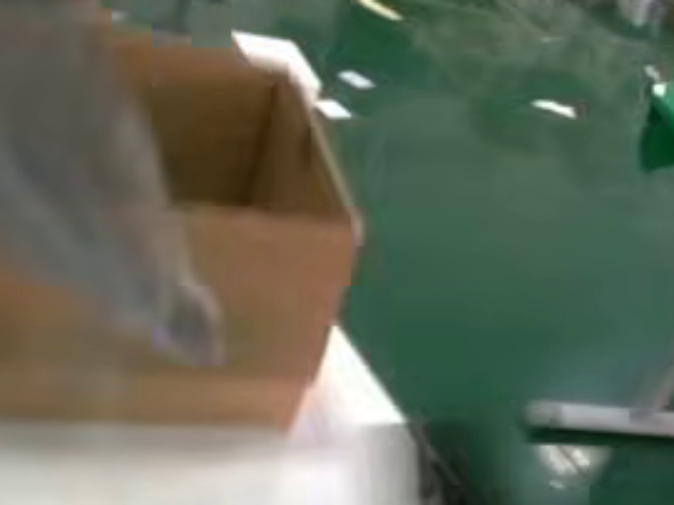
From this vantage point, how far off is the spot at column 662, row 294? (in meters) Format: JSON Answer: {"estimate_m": 2.6}
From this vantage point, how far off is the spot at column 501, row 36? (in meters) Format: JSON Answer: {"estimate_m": 4.1}
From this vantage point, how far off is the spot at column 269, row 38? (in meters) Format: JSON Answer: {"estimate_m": 3.4}
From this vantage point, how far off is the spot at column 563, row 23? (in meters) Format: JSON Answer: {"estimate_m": 4.6}
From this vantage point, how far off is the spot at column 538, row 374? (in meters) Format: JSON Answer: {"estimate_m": 2.1}
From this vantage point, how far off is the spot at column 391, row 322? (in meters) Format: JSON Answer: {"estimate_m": 2.2}
